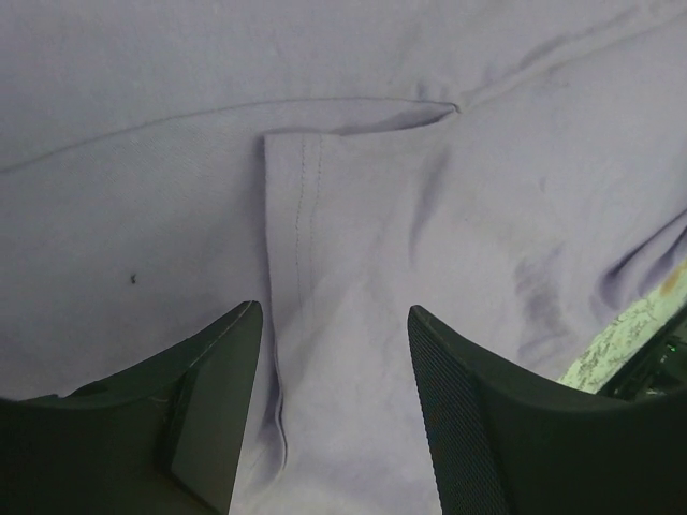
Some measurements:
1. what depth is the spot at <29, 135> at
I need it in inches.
4.7
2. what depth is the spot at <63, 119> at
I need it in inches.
4.8
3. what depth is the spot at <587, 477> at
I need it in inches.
1.9
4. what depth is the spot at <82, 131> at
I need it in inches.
4.9
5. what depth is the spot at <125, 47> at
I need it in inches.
4.9
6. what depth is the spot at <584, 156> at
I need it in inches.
10.7
